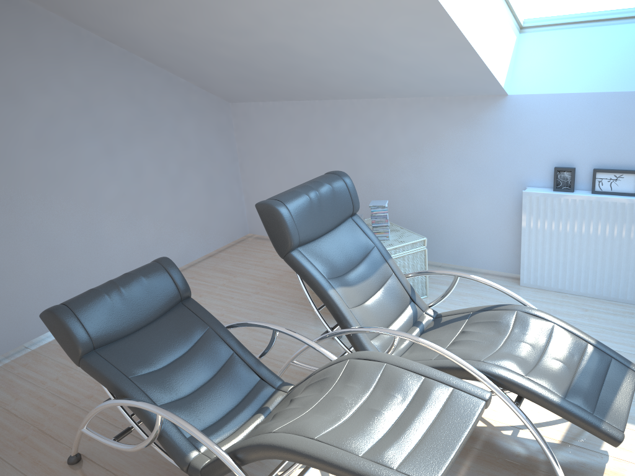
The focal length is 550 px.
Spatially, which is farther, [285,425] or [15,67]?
[15,67]

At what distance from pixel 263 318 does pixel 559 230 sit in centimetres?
236

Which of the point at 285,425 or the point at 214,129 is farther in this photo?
the point at 214,129

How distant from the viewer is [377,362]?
7.76ft

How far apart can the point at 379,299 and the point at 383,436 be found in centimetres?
130

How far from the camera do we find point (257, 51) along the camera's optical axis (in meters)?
4.19

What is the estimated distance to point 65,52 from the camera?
428 centimetres

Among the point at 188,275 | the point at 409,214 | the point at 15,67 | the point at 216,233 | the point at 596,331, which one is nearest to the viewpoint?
the point at 596,331

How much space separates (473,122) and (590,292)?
1580 millimetres

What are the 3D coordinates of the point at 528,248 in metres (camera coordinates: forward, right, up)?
(4.32, 1.66, -0.08)

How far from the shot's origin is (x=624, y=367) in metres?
2.71

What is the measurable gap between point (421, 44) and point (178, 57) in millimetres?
2167

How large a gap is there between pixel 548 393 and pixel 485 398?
489mm

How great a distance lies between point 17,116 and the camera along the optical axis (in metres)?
4.04

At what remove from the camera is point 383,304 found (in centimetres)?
322

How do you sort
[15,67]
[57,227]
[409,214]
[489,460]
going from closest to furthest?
[489,460]
[15,67]
[57,227]
[409,214]

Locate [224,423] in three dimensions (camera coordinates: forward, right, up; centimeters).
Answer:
(263, -44, -89)

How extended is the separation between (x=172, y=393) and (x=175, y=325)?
0.43 meters

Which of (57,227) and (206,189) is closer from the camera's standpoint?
(57,227)

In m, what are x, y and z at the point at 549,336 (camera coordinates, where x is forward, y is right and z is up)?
(2.81, 1.19, -0.51)

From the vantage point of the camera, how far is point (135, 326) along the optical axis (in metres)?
2.86

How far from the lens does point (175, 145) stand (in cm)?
526

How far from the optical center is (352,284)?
3.13 m
